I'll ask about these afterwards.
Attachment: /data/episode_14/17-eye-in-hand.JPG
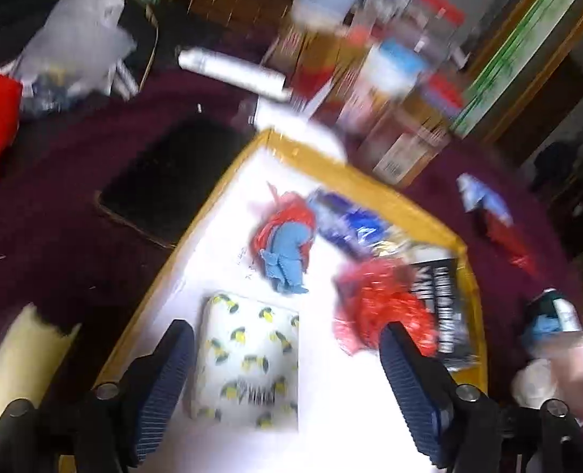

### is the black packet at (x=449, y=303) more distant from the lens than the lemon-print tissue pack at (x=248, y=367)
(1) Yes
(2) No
1

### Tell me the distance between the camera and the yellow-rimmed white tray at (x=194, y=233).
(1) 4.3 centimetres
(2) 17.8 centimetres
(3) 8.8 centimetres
2

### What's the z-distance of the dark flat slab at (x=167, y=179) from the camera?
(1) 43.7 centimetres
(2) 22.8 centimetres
2

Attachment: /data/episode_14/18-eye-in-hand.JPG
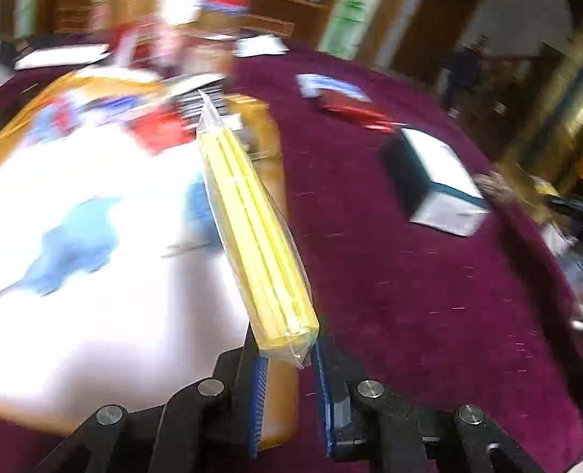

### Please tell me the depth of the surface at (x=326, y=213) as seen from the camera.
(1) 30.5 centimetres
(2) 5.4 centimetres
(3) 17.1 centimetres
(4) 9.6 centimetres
1

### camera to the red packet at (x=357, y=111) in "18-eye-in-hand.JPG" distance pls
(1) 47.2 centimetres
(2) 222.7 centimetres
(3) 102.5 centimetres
1

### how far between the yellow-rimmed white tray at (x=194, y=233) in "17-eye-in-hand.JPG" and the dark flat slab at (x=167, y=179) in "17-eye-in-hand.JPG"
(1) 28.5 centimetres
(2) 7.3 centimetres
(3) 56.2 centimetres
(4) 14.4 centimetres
2

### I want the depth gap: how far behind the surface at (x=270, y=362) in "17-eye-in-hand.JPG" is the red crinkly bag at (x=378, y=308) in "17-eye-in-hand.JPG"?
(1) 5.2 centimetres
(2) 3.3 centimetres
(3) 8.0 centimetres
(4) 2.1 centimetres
1

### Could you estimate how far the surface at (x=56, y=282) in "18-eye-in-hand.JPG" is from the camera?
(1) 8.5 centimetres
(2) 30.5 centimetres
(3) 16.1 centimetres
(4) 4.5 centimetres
3

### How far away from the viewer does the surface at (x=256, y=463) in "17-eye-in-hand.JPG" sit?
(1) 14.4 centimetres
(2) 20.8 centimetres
1

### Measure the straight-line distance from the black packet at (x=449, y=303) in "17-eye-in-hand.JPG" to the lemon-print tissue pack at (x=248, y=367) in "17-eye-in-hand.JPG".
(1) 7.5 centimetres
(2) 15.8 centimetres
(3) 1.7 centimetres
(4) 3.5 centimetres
2

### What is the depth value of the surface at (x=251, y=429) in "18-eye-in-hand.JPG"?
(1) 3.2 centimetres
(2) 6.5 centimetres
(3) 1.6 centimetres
2

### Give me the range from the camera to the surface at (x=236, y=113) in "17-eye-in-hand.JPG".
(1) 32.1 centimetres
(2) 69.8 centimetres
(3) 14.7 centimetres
1

